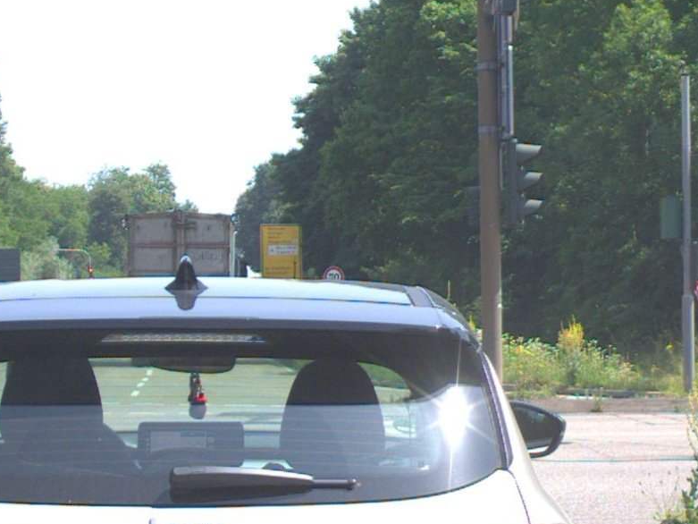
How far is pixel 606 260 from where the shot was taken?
7045 cm

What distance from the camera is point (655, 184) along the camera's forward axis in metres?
67.5

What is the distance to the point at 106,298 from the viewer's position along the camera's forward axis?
22.3 feet

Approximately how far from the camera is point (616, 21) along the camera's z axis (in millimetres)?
70343

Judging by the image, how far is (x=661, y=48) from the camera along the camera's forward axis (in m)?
68.4

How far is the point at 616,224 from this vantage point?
2781 inches

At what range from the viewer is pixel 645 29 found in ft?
225

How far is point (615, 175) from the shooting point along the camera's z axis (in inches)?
2835
